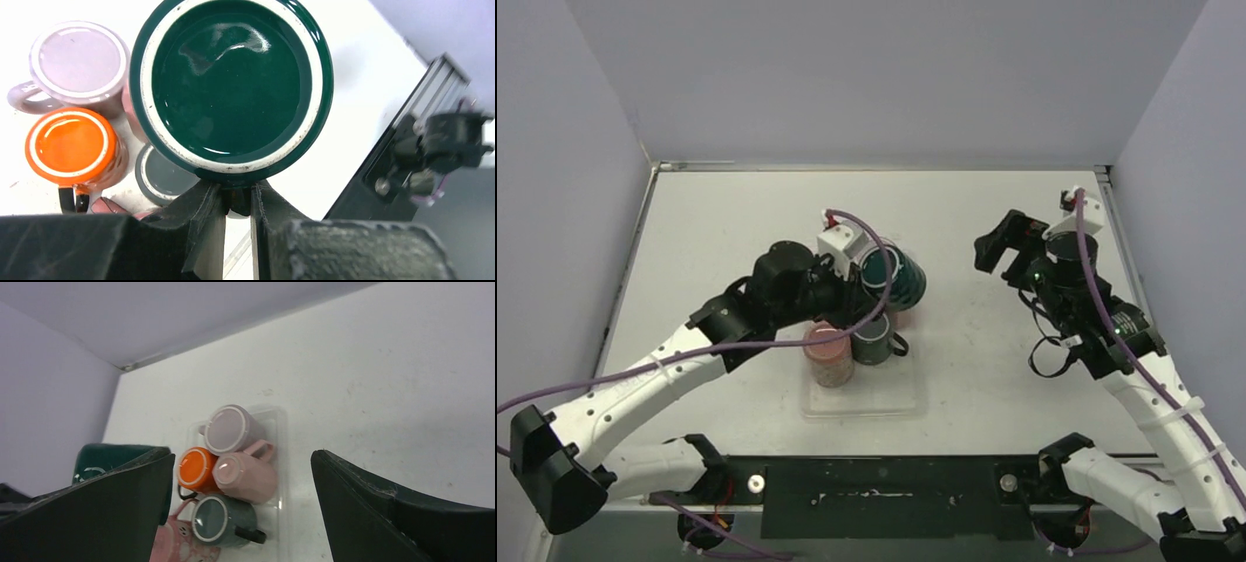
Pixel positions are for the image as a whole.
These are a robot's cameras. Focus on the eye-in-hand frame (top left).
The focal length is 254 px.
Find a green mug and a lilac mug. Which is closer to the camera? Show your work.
Green mug: at (233, 88), depth ≈ 9.9 cm
Lilac mug: at (78, 61), depth ≈ 27.8 cm
Compare the depths: 9.9 < 27.8
Closer to the camera: green mug
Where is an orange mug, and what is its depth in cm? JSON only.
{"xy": [70, 143], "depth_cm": 25.8}
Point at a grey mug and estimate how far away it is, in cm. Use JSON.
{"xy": [160, 175], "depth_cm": 27.3}
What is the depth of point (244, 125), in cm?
10.1
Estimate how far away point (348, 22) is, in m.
0.534
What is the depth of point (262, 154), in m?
0.099
